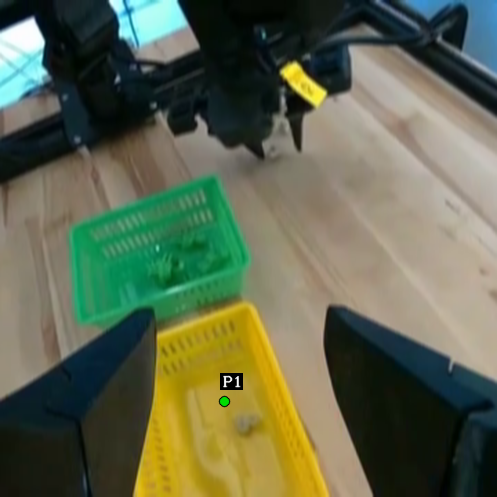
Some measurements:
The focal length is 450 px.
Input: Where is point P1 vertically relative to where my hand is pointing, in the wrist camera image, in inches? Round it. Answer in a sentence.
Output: In end-effector coordinates, the vertical delta from the gripper's pointing axis to point P1 is 7 in down.
